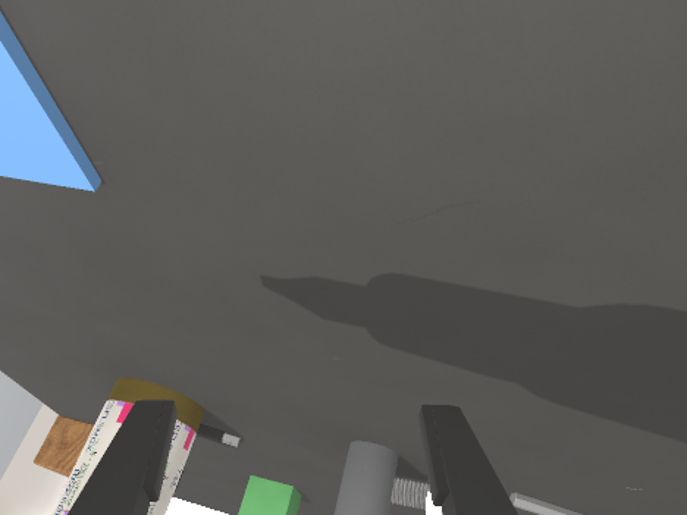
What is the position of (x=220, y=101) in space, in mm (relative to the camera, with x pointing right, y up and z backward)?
(-25, 32, -103)

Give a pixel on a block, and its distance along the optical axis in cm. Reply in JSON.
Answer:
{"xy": [63, 445], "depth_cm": 46.5}

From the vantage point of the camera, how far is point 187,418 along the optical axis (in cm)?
29.8

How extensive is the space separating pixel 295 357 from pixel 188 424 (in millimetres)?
135

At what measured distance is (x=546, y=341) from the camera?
150 millimetres

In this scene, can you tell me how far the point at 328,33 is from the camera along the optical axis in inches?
3.40

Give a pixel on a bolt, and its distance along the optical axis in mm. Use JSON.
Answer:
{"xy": [416, 498], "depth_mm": 302}

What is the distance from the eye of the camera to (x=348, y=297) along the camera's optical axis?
0.511ft

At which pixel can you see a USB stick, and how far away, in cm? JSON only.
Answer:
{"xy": [216, 435], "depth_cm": 35.0}

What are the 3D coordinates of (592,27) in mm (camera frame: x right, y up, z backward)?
(36, 33, -77)

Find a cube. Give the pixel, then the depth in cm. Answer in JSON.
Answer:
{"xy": [269, 508], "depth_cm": 46.8}

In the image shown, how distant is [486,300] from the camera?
0.140 m

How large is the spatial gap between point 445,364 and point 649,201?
3.71 inches

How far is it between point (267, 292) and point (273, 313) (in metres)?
0.014

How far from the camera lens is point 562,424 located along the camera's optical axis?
19.7 cm

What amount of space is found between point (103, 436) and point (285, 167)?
23.9cm

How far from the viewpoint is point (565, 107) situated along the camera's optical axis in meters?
0.088

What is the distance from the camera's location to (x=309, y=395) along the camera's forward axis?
9.52 inches

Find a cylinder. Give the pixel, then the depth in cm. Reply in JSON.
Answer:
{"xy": [363, 509], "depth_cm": 26.2}
